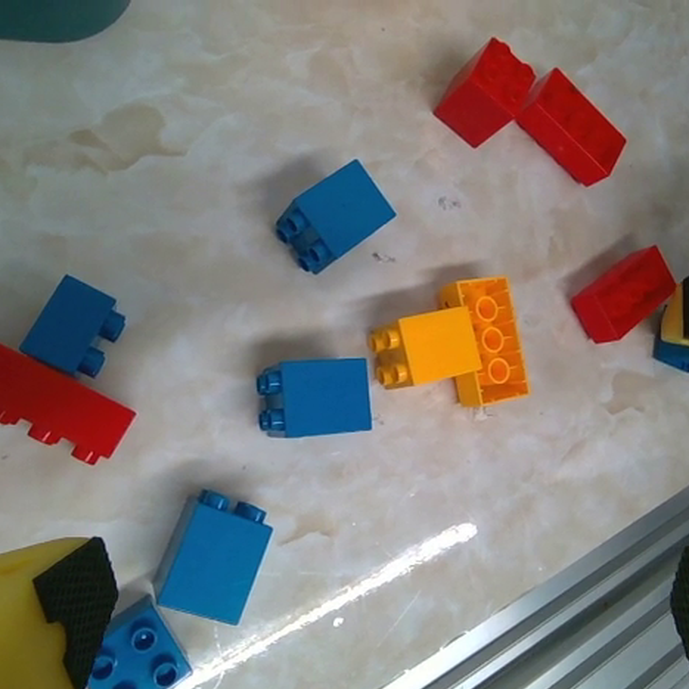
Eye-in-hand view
[request] If the robot picked up the yellow brick at x=502, y=379, which way would it have to carry it in the image to reach the small blue brick at x=341, y=210, down or up?
[reply] up
[request] Taking the small blue brick at x=341, y=210 as the fixed target, in which direction, right or left, must the yellow brick at x=502, y=379 travel within the frame?
[reply] left
